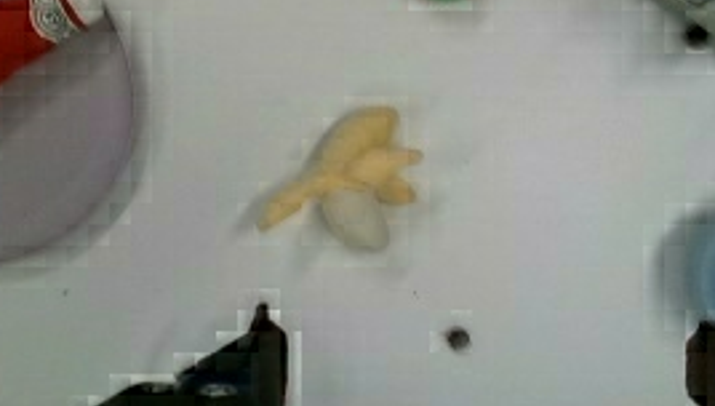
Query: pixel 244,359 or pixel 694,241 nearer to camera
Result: pixel 244,359
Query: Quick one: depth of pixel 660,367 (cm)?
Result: around 58 centimeters
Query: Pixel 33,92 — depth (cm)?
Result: around 56 centimeters
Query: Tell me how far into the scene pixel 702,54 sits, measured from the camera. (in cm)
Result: around 60 centimeters
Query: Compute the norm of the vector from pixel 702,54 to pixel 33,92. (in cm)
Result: around 47 centimeters
